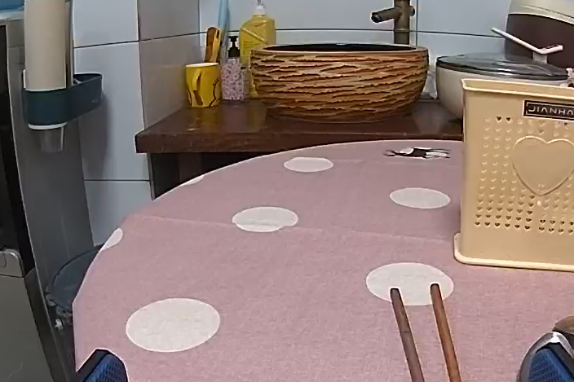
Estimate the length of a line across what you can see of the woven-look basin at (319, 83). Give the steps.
True size ≈ 35.2 cm
Edge pixels: (253, 83), (424, 83)
Apparent size = 424 - 253 = 171 px
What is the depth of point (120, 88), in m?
0.969
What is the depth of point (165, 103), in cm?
109.0
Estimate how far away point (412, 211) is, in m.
0.550
